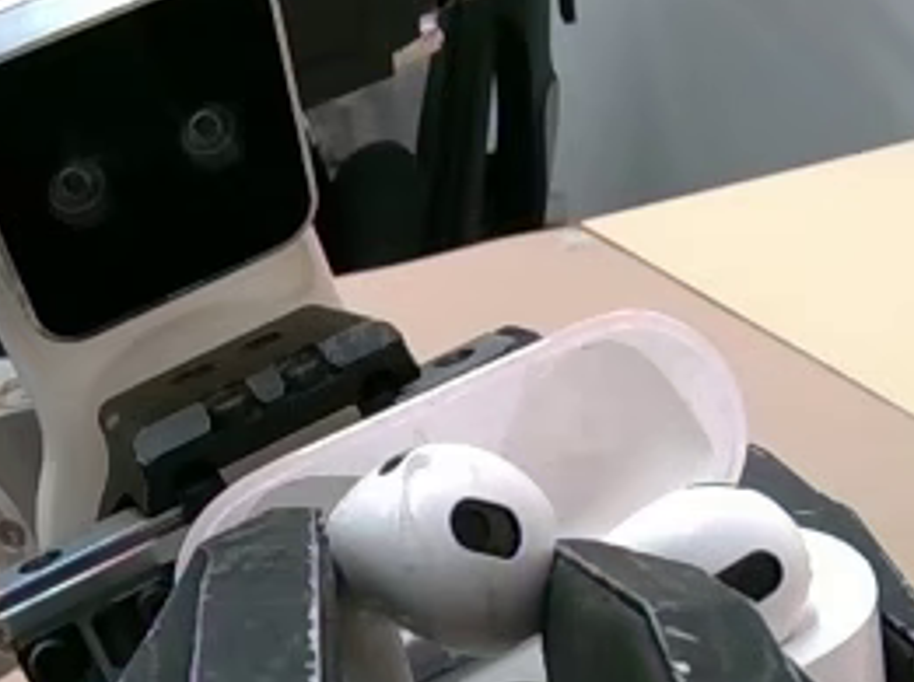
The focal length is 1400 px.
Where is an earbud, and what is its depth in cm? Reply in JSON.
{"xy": [733, 533], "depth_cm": 11.6}
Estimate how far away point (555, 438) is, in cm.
13.6
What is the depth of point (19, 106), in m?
0.153
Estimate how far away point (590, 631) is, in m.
0.086
